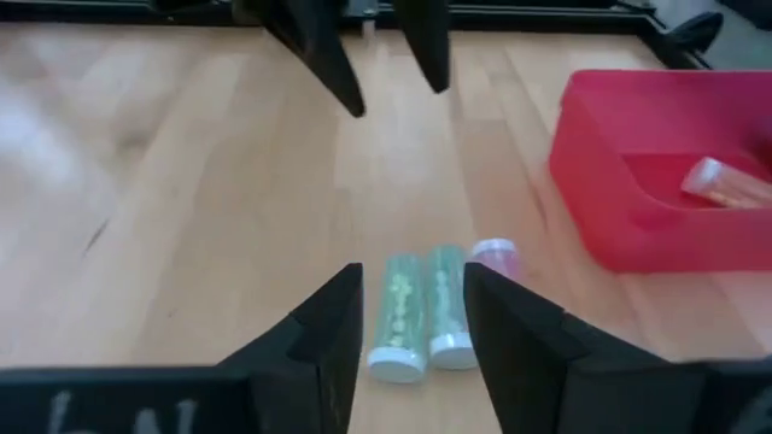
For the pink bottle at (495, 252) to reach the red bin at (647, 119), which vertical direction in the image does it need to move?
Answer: up
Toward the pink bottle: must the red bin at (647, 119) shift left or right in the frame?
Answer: left
